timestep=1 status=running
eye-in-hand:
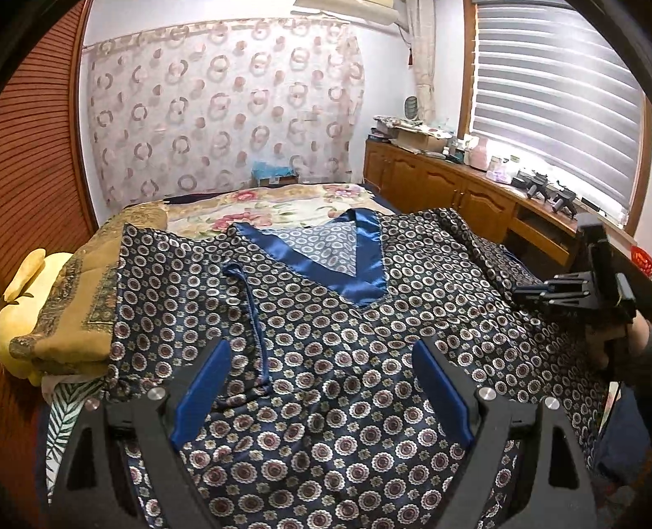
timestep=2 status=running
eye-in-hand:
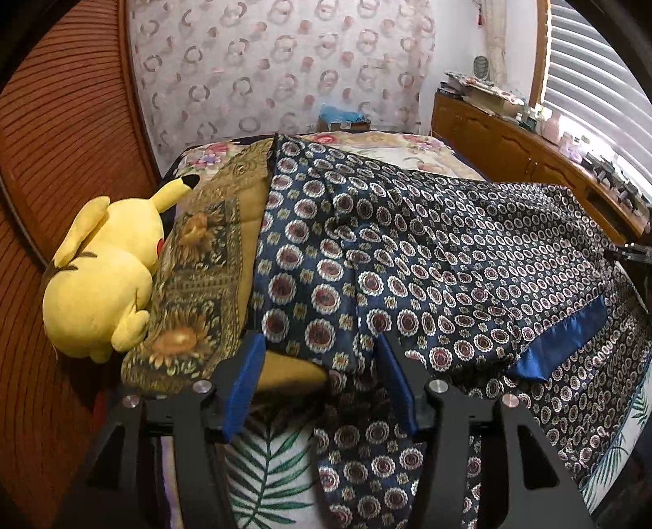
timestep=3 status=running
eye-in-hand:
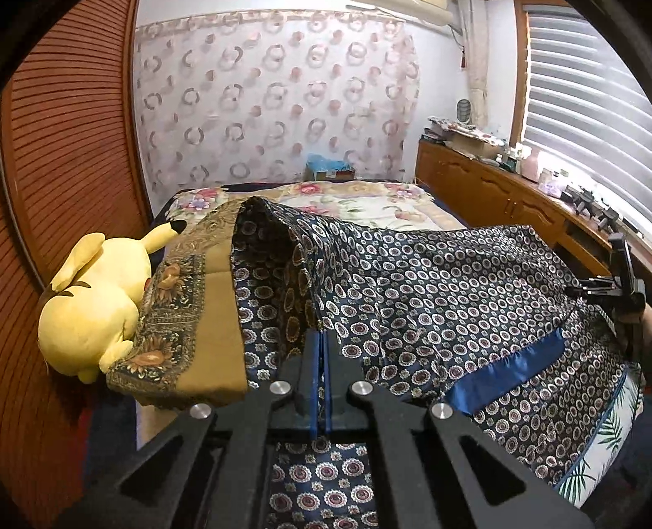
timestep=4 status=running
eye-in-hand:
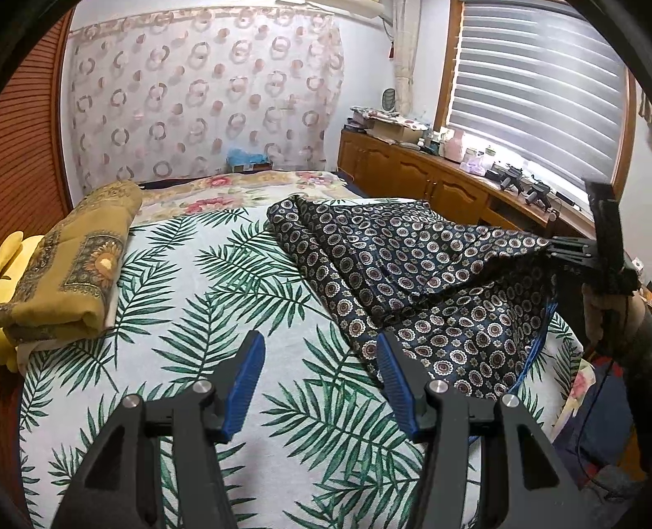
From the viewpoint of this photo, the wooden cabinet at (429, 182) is 4.7 feet away.
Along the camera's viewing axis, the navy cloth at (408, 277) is 0.9 feet out.
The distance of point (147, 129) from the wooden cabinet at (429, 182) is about 6.5 feet.
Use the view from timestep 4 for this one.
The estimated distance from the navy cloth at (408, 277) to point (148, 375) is 0.9 feet.
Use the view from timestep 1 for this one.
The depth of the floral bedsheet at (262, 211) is 3.8 feet.
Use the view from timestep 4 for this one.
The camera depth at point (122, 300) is 0.7 feet.
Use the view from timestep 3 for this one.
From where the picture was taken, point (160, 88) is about 4.0 feet away.
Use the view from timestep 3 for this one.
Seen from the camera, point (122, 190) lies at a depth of 2.4 feet.
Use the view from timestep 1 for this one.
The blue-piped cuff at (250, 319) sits 0.8 feet from the camera.
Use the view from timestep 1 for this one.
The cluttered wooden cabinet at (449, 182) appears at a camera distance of 4.6 feet.
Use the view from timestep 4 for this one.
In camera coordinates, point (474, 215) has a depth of 4.0 feet.
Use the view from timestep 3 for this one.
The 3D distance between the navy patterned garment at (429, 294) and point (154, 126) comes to 6.8 feet.
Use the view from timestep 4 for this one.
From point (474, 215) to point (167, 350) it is 4.7 feet.
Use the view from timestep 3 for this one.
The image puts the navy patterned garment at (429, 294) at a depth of 0.9 feet.
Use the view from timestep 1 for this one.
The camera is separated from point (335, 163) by 6.8 feet.
